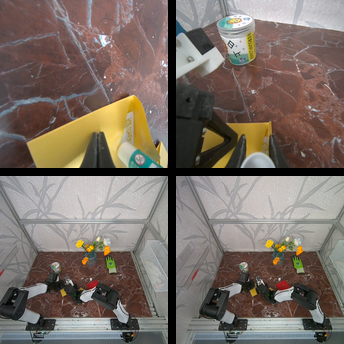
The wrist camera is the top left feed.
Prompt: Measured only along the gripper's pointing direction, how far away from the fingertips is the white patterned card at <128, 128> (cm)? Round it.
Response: 2 cm

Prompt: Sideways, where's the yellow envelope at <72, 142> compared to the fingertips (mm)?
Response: left by 23 mm

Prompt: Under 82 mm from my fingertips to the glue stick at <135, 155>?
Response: yes

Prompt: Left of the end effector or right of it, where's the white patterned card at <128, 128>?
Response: right

